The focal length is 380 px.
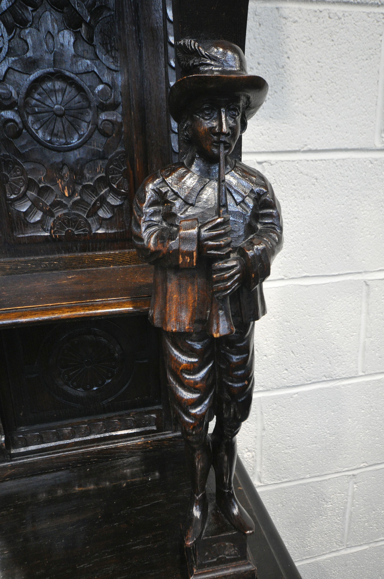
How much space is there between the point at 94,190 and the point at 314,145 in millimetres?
436

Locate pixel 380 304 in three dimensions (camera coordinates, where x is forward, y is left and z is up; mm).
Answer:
(870, -431, -34)

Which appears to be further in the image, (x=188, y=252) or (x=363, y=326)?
(x=363, y=326)

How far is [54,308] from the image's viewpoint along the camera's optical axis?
0.65m

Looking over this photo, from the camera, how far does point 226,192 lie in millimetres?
465

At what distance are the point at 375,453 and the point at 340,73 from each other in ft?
2.92

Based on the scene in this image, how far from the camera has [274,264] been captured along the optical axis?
807 mm

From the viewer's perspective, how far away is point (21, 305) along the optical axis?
2.12 feet

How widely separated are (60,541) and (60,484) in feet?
0.47

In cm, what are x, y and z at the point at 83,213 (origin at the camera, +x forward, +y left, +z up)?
(70, 20, 14)

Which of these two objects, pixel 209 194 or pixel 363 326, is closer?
pixel 209 194

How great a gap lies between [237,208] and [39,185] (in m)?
0.39

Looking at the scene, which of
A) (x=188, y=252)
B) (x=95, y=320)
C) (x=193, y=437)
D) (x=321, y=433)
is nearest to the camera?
(x=188, y=252)

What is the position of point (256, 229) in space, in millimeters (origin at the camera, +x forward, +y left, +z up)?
(513, -86, 80)

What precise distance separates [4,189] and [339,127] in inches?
25.3

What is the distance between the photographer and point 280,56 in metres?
0.70

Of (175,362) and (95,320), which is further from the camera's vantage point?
(95,320)

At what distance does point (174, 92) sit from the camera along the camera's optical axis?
1.54 ft

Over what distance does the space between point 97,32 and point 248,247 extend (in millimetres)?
477

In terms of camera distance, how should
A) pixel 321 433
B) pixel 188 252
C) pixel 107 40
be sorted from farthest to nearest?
pixel 321 433 > pixel 107 40 > pixel 188 252

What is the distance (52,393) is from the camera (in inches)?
31.0

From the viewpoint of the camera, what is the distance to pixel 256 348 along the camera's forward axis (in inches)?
33.2

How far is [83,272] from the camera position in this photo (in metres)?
0.69
